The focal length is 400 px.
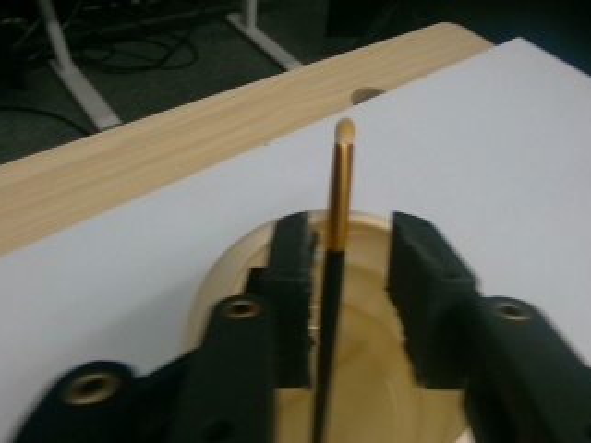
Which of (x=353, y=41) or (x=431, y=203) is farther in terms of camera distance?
(x=353, y=41)

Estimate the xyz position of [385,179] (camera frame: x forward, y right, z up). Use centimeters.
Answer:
(30.3, 6.9, 3.2)

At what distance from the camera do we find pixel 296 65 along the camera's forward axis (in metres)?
1.71

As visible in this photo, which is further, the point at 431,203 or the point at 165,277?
the point at 431,203

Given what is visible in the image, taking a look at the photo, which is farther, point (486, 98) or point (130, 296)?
point (486, 98)

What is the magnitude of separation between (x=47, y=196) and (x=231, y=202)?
13.1 centimetres

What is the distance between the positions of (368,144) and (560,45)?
0.42 meters

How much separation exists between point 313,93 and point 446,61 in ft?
0.62

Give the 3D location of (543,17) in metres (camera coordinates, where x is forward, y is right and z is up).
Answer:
(0.547, 0.353, 0.290)

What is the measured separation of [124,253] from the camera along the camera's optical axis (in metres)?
0.24

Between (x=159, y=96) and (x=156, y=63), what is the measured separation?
0.22m

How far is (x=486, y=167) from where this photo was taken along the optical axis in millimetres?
328

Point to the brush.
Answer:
(340, 194)

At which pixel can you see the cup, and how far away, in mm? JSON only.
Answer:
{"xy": [220, 268], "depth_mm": 122}

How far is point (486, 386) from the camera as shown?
0.210ft

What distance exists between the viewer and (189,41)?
1.77m

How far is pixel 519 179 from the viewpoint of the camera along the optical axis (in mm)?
323

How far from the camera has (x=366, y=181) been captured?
300mm

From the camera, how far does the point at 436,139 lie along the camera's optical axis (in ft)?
1.12
